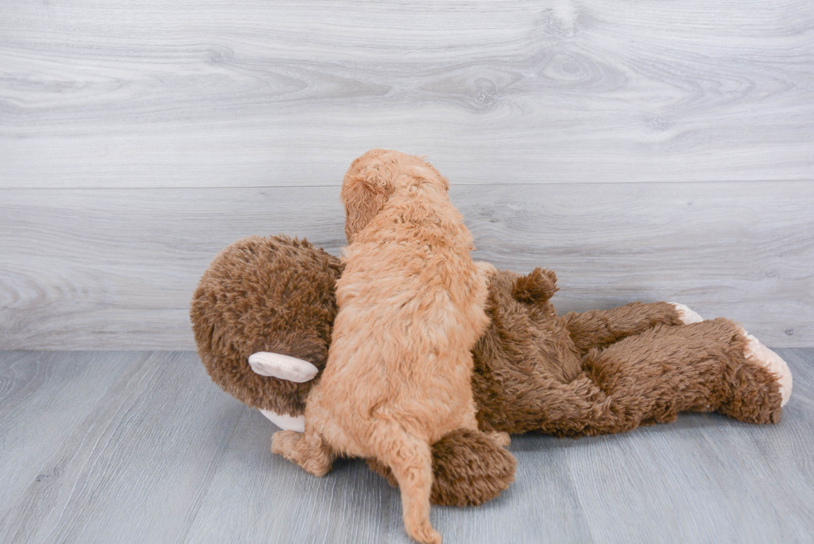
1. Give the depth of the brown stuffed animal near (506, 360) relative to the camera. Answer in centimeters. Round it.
74 centimeters.
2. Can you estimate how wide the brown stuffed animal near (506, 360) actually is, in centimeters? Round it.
22 centimeters.
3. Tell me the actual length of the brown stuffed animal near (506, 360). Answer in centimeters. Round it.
58 centimeters.
